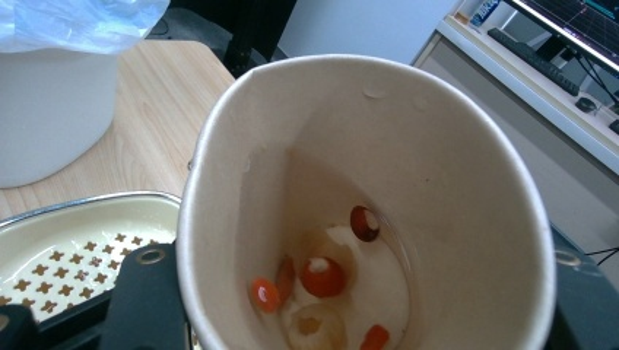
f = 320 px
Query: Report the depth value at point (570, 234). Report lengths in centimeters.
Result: 111.9
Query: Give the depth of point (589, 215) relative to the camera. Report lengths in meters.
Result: 1.066
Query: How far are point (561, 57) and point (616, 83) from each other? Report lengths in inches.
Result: 10.0
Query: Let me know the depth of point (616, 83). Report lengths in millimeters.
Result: 1436
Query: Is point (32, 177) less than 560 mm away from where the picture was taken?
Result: yes
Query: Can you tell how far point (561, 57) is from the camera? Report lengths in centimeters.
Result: 155.5
